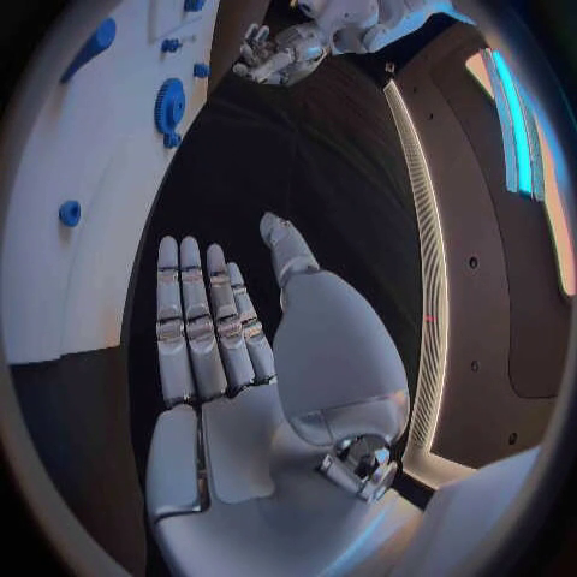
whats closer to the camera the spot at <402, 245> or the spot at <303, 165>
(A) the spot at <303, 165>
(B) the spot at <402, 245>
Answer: (A) the spot at <303, 165>
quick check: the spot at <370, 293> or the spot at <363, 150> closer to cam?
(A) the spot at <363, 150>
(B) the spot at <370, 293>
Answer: (B) the spot at <370, 293>
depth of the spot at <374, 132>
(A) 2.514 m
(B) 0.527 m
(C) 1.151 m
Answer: (C) 1.151 m
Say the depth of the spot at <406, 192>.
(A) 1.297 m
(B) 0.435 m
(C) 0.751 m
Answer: (A) 1.297 m
